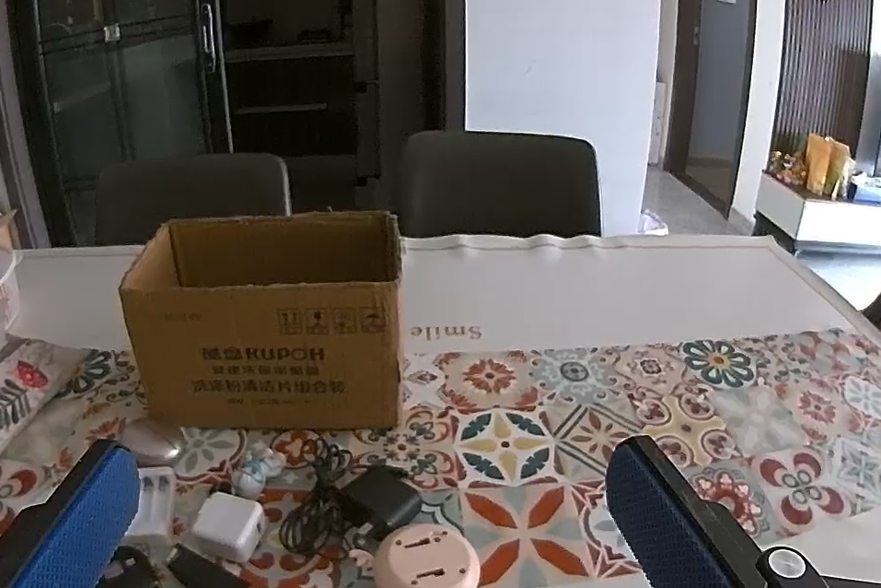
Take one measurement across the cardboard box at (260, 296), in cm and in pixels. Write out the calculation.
True size: about 20.5 cm
Edges: (260, 217), (260, 426)
Size in pixels = 426 - 217 = 209 px
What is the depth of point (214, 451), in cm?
48.2
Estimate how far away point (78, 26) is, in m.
1.57
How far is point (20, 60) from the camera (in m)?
1.59
